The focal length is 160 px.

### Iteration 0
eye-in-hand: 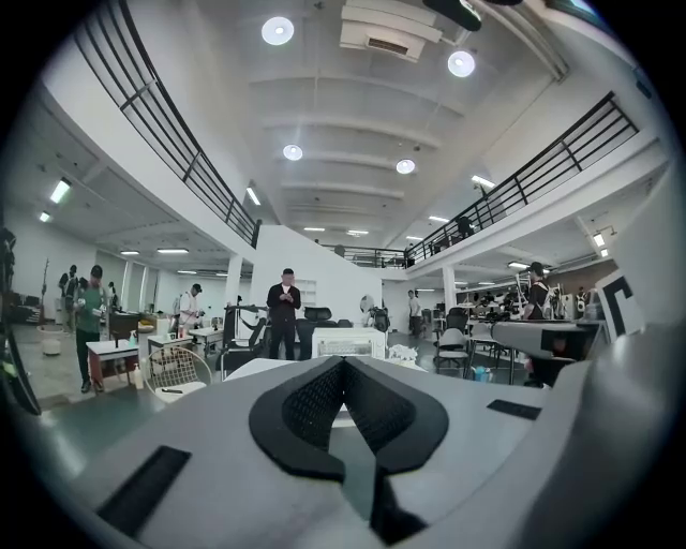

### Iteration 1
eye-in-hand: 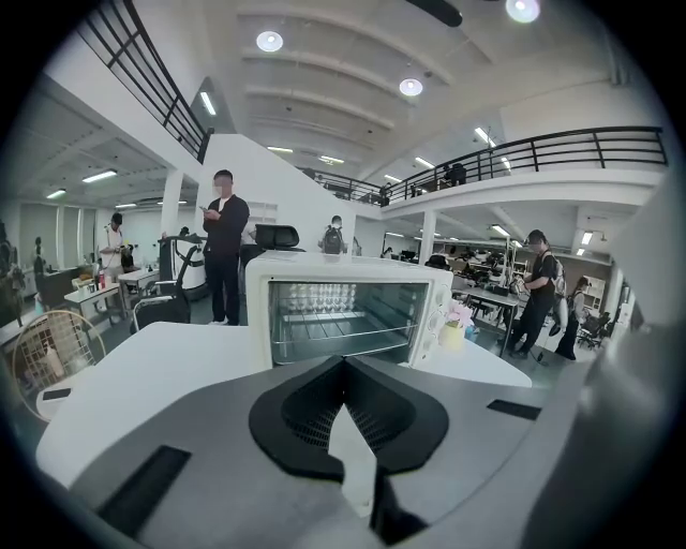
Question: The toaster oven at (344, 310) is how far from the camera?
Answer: 0.56m

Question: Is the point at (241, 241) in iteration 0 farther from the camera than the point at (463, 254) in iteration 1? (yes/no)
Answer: yes

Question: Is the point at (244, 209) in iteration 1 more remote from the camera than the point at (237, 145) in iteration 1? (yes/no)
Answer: no

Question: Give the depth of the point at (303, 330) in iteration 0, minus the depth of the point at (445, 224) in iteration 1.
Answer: -3.45m

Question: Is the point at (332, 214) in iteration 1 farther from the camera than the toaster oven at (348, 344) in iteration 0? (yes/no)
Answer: yes

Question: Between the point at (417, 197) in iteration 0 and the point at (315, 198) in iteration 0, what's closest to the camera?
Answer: the point at (417, 197) in iteration 0

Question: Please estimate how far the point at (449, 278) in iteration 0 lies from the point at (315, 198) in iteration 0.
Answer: 6.56m

